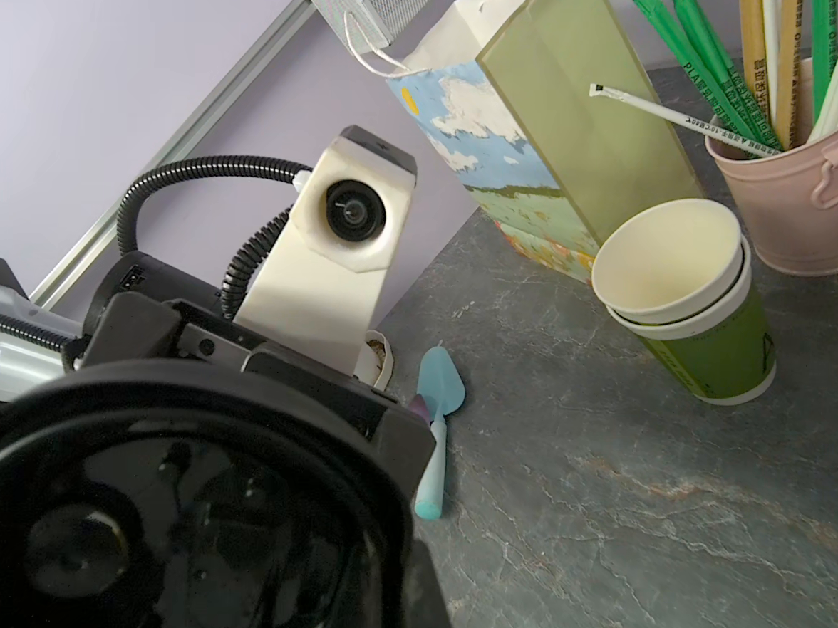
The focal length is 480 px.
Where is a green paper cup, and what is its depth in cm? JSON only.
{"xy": [712, 346], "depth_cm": 30.0}
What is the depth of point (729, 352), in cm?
30.5
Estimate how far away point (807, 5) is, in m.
0.323
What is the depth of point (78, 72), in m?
0.599
